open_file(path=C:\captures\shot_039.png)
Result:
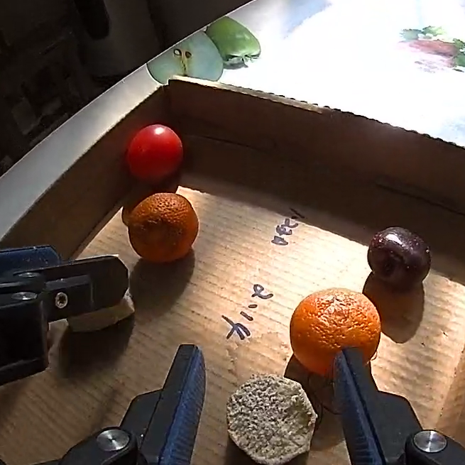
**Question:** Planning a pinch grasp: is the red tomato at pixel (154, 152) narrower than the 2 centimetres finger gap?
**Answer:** No.

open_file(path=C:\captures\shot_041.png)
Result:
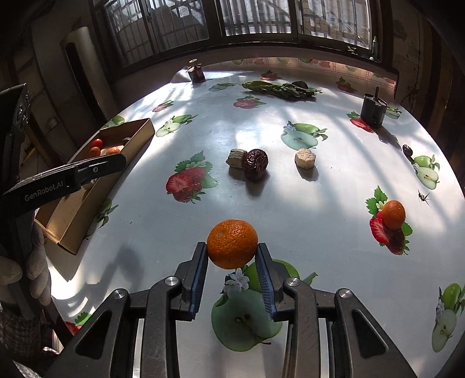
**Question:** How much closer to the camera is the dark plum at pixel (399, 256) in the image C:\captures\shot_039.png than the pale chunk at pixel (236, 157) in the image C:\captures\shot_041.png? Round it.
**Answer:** 5 centimetres.

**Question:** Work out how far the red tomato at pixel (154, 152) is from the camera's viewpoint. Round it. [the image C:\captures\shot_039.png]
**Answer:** 22 centimetres.

